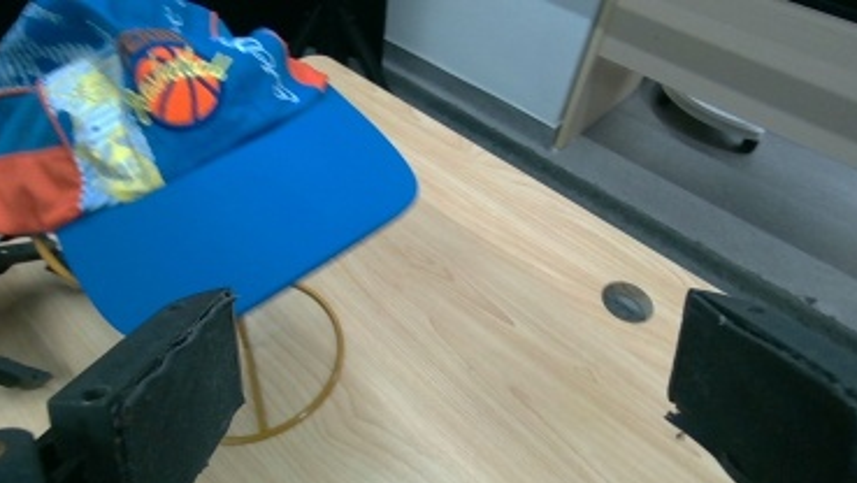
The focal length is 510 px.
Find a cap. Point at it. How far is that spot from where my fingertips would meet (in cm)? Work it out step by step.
Where the fingertips would meet: at (450, 307), depth: about 11.2 cm
Cap: at (186, 154), depth: about 20.1 cm
Ahead = object depth - fingertip depth = 20.1 - 11.2 = 8.9 cm
Right of the fingertips: about -9.8 cm
Down from the fingertips: about -5.6 cm
Straight-line distance = sqrt(ahead^2 + right^2 + down^2) = sqrt(8.9^2 + (-9.8)^2 + (-5.6)^2) = 14.4 cm
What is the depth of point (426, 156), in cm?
59.9
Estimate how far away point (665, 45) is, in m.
1.289
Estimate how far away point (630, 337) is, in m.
0.454
